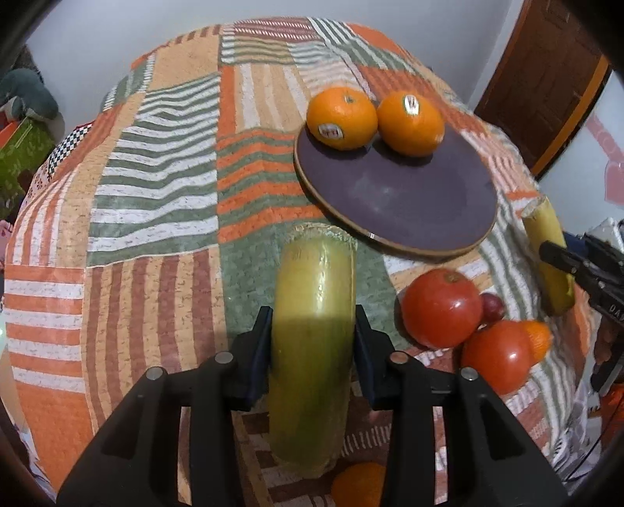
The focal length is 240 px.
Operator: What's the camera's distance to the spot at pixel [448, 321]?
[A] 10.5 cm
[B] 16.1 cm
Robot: A
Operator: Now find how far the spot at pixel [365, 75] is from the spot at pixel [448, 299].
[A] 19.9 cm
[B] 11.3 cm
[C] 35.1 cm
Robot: C
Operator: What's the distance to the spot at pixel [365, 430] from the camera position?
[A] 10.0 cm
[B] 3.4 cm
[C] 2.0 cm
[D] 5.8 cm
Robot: A
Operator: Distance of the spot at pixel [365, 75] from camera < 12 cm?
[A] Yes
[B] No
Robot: B
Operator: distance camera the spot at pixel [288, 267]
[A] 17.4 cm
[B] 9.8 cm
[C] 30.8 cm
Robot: B
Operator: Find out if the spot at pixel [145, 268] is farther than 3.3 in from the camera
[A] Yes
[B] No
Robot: A
